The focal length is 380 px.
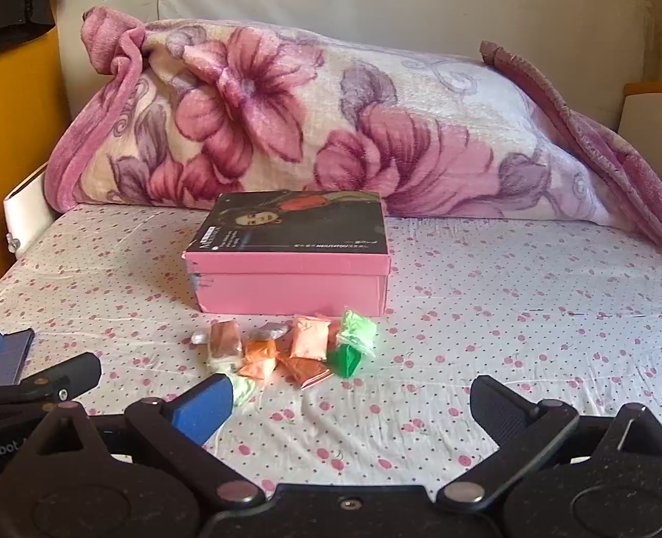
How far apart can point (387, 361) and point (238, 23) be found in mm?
824

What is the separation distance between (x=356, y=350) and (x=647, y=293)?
576mm

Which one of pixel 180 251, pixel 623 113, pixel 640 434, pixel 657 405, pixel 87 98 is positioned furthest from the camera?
pixel 87 98

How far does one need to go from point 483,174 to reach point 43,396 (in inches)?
29.93

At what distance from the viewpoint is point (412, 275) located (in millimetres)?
620

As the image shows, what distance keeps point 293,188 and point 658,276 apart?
0.80 meters

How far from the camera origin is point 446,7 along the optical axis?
1077mm

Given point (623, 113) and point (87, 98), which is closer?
point (623, 113)

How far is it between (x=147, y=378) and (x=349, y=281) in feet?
0.98

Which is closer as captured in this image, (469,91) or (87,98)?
(469,91)

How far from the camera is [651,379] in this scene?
38.0 centimetres

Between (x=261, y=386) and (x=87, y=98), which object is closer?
(x=261, y=386)

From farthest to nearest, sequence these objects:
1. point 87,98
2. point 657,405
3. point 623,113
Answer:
point 87,98, point 623,113, point 657,405

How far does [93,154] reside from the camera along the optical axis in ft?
2.70

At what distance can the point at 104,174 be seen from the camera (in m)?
0.82

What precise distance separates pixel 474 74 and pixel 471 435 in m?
0.79

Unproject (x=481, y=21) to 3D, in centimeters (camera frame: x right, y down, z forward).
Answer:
(52.0, -89.9, 108.9)

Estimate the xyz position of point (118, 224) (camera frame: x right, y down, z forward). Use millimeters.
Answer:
(-509, -112, 813)

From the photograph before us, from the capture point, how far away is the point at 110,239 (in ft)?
2.47

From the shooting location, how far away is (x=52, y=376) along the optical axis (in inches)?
4.98

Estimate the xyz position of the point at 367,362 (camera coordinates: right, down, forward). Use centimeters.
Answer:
(4.5, 11.7, 46.6)

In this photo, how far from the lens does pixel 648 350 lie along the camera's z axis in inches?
16.84

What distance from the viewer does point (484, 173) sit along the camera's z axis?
70.3cm
